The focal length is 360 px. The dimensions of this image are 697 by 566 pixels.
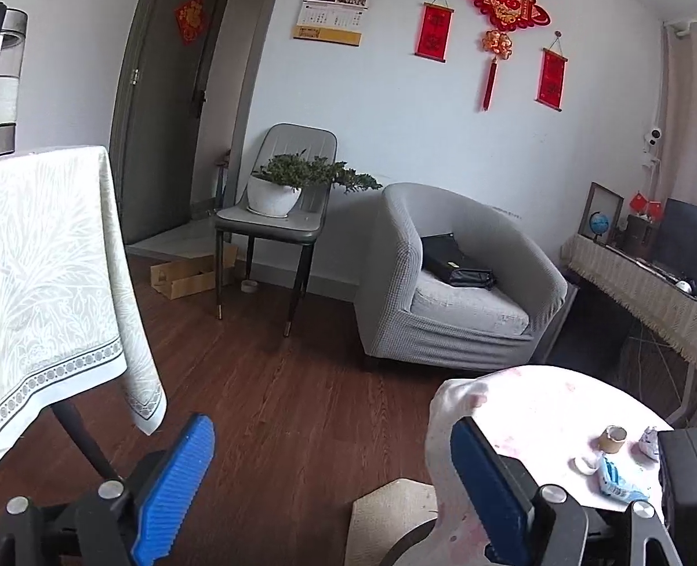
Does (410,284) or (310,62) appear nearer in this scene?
(410,284)

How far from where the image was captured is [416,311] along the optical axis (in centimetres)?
113.0

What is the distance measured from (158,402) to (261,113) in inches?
59.27

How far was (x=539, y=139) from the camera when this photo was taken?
1.490 m

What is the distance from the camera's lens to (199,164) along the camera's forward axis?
2540mm

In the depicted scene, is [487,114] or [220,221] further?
[487,114]

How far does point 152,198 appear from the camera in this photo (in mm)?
2174

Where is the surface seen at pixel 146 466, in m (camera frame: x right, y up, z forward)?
(-0.055, -0.049, 0.077)

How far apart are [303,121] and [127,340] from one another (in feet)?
4.717

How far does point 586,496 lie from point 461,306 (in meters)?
0.907

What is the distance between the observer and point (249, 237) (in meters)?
1.681

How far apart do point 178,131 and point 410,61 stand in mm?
1698

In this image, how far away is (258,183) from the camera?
1339mm

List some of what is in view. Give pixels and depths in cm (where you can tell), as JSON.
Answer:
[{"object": "long side shelf", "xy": [681, 299]}, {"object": "round table", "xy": [536, 404], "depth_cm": 38.9}, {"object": "potted plant", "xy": [280, 189], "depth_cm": 133.2}, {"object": "blue wrapper", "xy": [620, 485]}, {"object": "white scrap", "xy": [586, 466], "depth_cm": 29.0}, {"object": "grey armchair", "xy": [469, 309], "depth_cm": 114.1}]

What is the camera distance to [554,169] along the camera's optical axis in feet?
5.017

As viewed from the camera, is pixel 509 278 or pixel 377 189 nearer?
pixel 509 278

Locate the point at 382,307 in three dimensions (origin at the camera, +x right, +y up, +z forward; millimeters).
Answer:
(109, -77, 1138)

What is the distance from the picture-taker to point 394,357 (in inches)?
47.47
